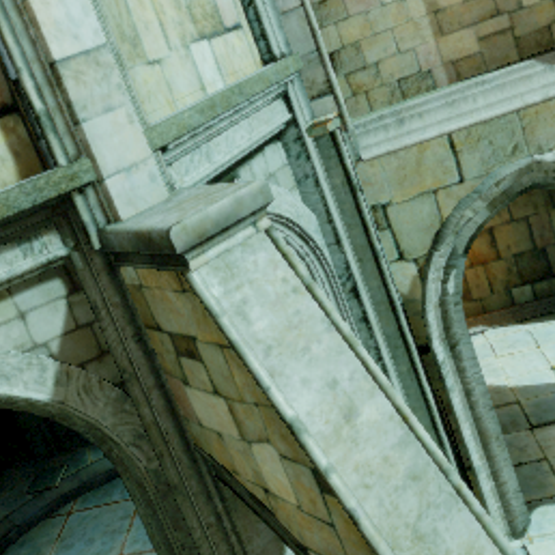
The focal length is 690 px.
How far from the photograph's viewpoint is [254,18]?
25.3ft

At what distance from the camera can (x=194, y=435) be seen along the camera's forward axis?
5.86 metres

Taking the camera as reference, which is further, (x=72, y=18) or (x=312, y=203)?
(x=312, y=203)

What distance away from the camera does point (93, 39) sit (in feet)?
16.1

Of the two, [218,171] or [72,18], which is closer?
[72,18]

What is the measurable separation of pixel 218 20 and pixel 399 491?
503 cm

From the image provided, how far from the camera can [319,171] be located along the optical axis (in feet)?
27.4

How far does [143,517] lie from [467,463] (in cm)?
520

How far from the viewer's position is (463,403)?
31.6 feet

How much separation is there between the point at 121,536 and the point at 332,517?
9536 mm

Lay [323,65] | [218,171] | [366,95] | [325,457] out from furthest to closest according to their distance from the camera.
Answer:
[366,95], [323,65], [218,171], [325,457]

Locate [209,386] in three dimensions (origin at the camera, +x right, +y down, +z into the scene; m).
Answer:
(-0.53, 0.78, 5.19)

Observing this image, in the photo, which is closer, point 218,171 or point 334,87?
point 218,171

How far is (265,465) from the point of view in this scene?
5.13 meters

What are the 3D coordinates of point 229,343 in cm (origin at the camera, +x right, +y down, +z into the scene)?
(-34, 40, 451)

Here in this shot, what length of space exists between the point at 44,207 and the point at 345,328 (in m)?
2.38

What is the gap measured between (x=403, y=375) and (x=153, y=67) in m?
5.30

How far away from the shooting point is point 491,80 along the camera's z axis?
27.5 feet

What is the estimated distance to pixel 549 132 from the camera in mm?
8329

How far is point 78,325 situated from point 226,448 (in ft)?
5.01

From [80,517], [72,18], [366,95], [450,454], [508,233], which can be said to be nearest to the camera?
[72,18]

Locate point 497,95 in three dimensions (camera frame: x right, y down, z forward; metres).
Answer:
(2.54, -2.18, 8.35)

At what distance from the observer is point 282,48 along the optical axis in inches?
314
